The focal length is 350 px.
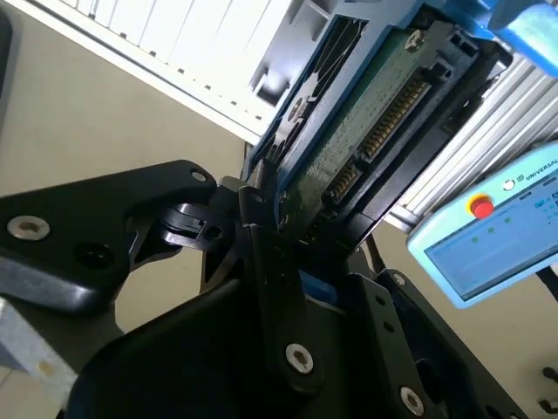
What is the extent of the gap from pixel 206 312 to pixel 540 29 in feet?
0.310

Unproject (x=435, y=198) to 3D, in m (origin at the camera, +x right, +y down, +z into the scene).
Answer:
(0.254, -0.015, 0.553)

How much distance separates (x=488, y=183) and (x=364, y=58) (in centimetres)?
48.1

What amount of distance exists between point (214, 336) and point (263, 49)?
1.442 feet

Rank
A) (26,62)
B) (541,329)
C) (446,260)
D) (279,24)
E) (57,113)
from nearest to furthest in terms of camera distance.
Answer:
1. (279,24)
2. (446,260)
3. (26,62)
4. (57,113)
5. (541,329)

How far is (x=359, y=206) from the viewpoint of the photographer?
0.354 ft

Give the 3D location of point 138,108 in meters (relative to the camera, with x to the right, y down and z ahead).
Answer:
(-0.529, -0.377, 1.309)

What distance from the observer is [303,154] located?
0.432 feet

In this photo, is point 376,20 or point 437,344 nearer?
point 437,344

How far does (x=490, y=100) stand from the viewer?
47.0 cm

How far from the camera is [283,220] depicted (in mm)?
127

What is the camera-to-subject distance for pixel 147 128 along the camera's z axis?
1.349m

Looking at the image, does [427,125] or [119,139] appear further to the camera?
[119,139]

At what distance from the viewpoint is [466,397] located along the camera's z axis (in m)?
0.085

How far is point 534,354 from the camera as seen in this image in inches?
79.30

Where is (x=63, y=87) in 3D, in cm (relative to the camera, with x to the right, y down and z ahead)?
(-80.1, -44.9, 128.0)

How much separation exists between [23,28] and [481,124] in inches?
56.74

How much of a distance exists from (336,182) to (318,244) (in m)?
0.021

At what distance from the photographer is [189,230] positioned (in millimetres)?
107

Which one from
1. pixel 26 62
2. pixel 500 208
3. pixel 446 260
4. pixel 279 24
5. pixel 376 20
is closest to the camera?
pixel 376 20

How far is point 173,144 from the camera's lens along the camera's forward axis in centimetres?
137.9

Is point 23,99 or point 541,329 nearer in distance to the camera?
point 23,99

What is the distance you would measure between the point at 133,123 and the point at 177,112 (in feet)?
0.609
